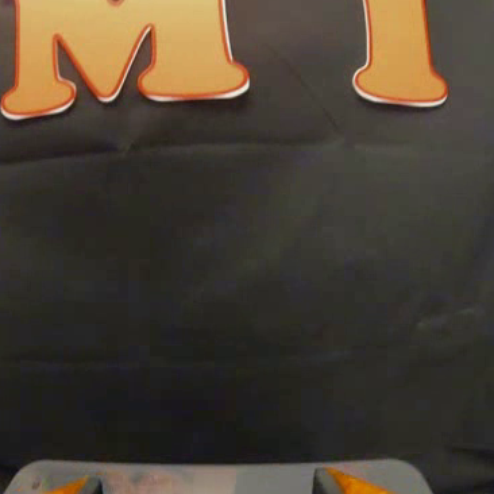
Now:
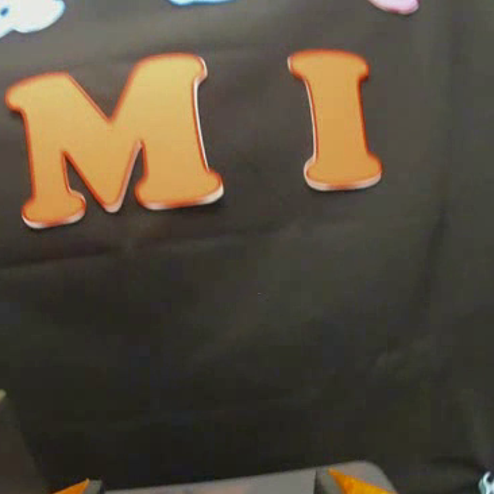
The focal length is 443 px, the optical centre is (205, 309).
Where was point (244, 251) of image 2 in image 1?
[269, 165]
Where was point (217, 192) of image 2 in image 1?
[241, 88]
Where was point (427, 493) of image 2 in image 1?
[443, 485]
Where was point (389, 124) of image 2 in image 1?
[457, 48]
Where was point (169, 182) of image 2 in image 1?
[181, 73]
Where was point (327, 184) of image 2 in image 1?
[380, 97]
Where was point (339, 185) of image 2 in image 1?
[395, 100]
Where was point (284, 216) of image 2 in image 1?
[323, 128]
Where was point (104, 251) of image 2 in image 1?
[95, 151]
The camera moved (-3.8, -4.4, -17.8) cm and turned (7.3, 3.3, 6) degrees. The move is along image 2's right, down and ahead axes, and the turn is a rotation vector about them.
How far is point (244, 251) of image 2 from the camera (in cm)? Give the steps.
Same point in image 1: (269, 165)
Lens distortion: too large to triangulate
Depth by eye ≈ 82.4 cm
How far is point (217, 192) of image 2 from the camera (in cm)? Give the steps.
Same point in image 1: (241, 88)
Lens distortion: too large to triangulate
Depth by eye ≈ 78.9 cm
